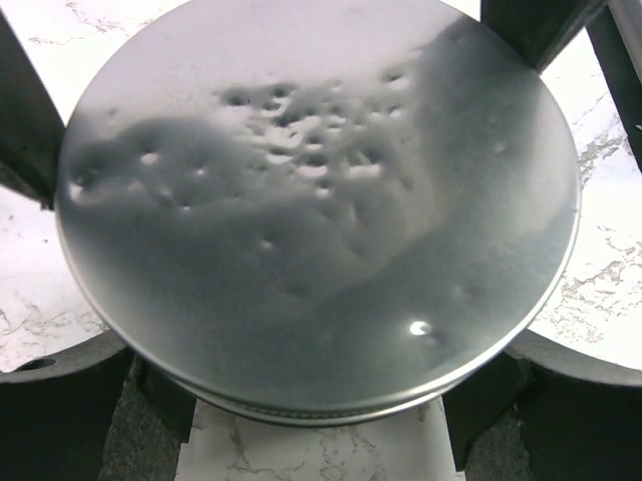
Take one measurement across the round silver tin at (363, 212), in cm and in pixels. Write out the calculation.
Real size ≈ 8.5 cm
Endpoints: (55, 212), (578, 212)
Size in pixels = 578 - 55 = 523 px
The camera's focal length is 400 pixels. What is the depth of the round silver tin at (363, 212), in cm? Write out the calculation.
Depth = focal length · real size / size in pixels = 400 · 8.5 / 523 = 6.5 cm
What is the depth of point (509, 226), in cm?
6.2
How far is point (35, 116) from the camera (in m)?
0.062
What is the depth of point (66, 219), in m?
0.062
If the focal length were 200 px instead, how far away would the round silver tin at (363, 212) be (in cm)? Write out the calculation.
Depth = focal length · real size / size in pixels = 200 · 8.5 / 523 = 3.3 cm
